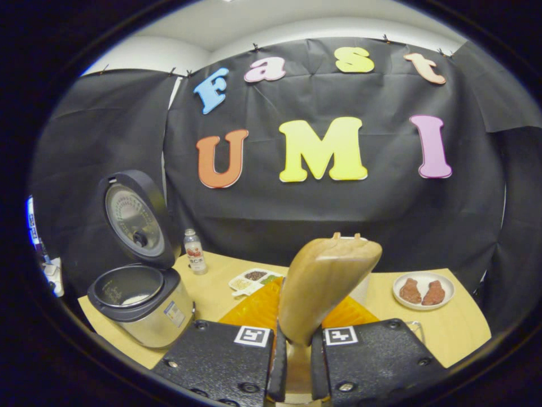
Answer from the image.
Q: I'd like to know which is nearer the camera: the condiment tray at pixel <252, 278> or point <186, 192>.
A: condiment tray at pixel <252, 278>
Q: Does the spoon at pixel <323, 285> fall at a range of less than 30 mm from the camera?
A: no
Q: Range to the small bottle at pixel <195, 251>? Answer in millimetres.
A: 598
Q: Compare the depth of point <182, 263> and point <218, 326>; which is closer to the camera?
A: point <218, 326>
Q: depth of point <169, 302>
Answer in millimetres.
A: 256
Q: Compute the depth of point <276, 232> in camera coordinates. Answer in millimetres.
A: 779
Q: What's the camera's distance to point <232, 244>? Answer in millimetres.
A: 866
